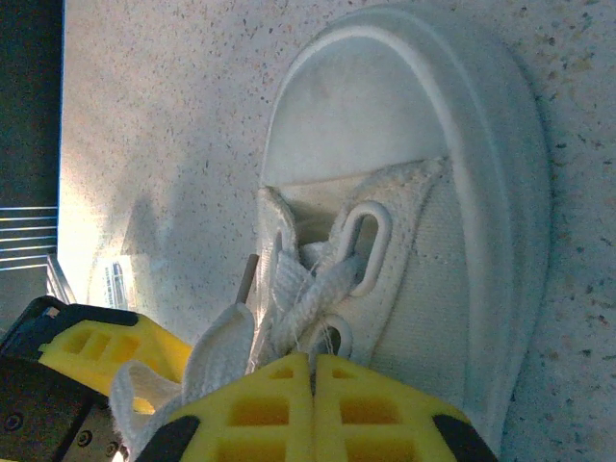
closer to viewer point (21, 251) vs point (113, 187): Point (113, 187).
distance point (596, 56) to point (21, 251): 77.6 cm.
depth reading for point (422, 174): 8.7 cm.
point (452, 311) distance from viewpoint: 8.8 cm.
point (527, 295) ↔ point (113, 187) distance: 39.2 cm.
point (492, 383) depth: 9.0 cm.
